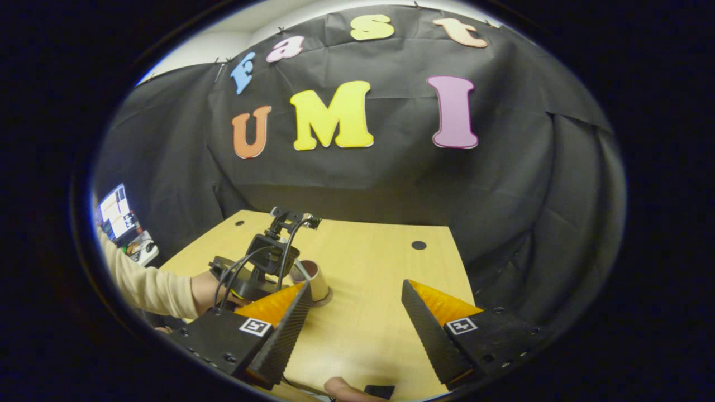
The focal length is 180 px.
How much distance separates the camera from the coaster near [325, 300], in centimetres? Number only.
37.3
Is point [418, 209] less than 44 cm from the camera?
no
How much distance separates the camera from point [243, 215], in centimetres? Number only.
88.7
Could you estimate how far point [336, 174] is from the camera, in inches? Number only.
27.7
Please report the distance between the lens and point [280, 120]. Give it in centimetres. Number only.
70.2
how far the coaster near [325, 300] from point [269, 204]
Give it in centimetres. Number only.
69.2
